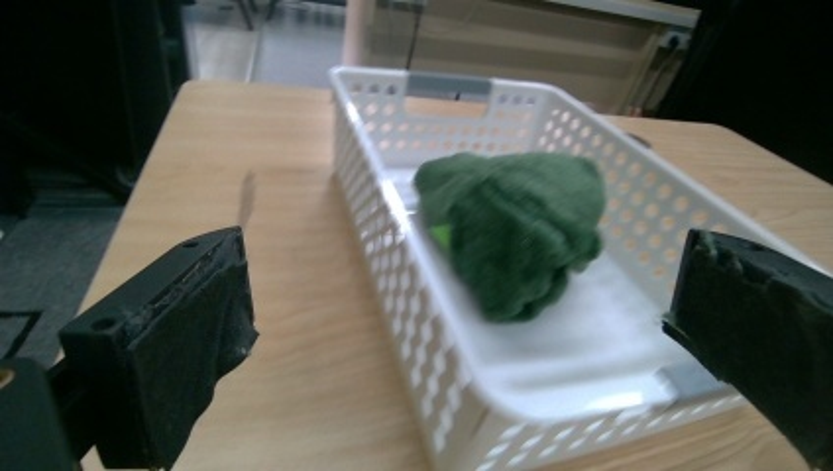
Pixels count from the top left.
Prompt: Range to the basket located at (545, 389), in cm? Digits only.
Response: 22.5

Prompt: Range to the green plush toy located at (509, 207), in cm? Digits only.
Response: 23.9

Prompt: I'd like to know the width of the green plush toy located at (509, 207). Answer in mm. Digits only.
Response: 103

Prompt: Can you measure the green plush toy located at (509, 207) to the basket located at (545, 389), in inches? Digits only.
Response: 3.9

